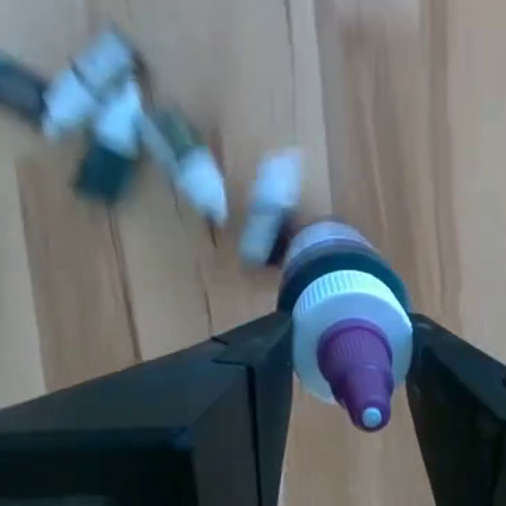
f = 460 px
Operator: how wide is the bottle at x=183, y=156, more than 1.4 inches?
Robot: No.
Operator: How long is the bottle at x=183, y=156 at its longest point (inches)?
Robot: 2.0
